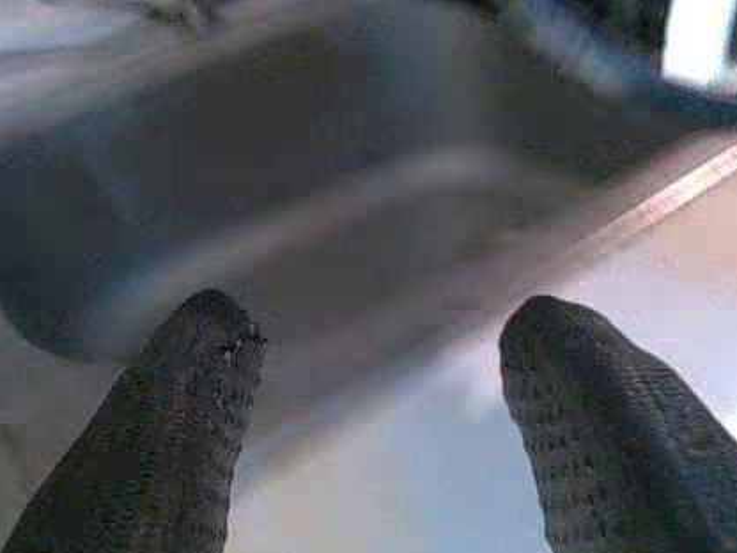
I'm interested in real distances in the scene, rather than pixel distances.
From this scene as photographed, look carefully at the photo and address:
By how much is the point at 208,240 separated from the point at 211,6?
0.596 ft

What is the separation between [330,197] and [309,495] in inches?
17.92

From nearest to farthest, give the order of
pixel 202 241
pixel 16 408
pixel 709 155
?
pixel 16 408, pixel 709 155, pixel 202 241

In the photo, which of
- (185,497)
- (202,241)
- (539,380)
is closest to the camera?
(185,497)

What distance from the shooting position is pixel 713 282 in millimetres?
235

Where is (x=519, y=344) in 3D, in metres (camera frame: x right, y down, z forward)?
(0.020, 0.009, 0.098)

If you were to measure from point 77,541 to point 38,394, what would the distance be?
0.197m

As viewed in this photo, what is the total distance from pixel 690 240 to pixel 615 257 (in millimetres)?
27

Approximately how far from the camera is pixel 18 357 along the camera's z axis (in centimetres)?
25.3

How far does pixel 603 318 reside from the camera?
9.1cm

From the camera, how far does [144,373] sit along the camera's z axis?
81 mm

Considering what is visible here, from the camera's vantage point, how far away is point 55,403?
229 mm

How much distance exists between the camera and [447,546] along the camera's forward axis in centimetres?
17.2

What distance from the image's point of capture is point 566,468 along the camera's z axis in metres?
0.082

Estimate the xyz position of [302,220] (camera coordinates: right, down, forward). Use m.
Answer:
(-0.057, -0.047, 0.608)

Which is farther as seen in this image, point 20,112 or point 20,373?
point 20,112

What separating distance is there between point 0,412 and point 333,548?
128 millimetres

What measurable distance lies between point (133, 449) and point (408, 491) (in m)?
0.128

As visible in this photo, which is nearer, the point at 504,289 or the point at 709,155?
the point at 504,289

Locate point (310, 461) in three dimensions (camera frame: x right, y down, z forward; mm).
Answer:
(-16, 51, 195)

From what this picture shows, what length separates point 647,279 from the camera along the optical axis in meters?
0.239

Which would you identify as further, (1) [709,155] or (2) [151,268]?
(2) [151,268]

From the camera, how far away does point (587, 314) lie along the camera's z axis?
3.58 inches
